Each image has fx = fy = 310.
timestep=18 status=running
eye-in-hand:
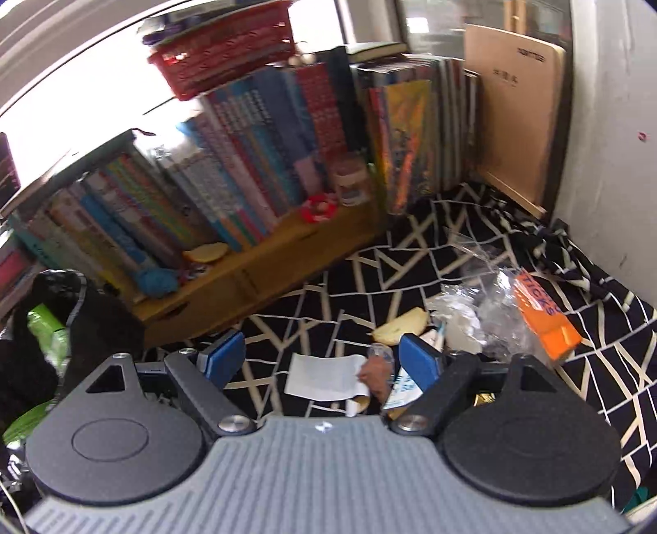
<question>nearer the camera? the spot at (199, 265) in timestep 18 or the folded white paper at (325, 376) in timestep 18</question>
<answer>the folded white paper at (325, 376) in timestep 18</answer>
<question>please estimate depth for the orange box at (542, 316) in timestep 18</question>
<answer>approx. 8.7 inches</answer>
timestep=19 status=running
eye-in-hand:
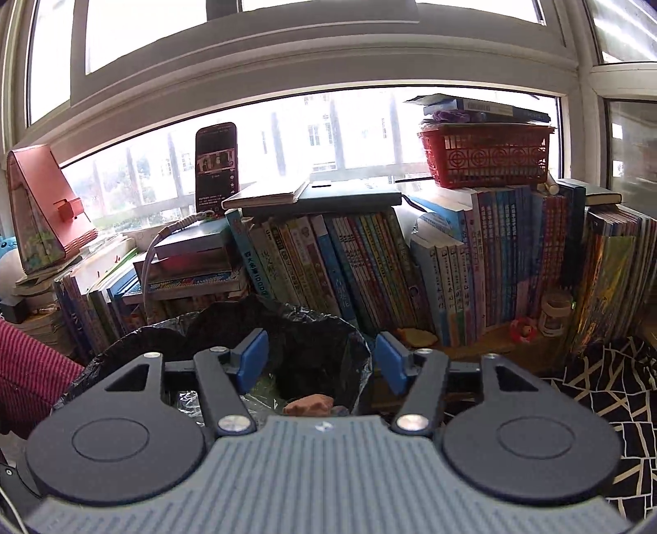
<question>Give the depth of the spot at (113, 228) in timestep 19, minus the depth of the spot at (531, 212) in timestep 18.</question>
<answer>8.4 inches</answer>
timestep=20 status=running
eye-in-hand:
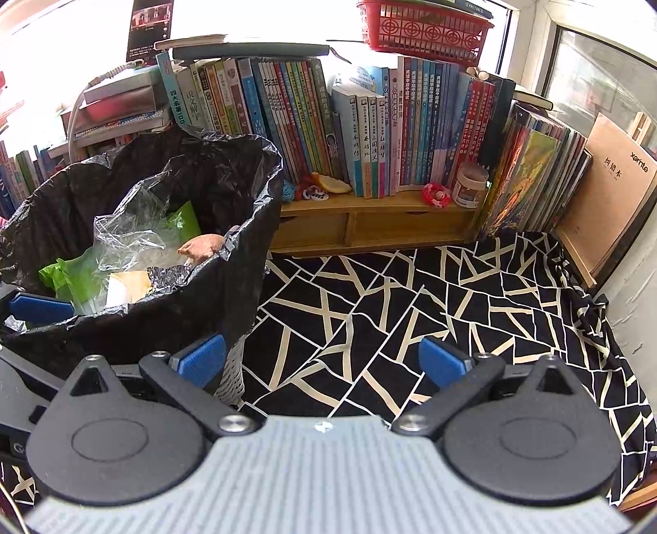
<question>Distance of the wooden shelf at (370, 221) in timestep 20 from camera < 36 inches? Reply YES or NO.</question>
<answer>YES</answer>
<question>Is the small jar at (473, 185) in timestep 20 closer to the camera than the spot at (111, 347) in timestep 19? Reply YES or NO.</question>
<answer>NO</answer>
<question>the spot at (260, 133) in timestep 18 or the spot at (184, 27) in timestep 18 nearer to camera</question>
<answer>the spot at (184, 27) in timestep 18</answer>
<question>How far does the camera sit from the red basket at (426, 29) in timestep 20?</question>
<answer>approx. 13.0 inches</answer>
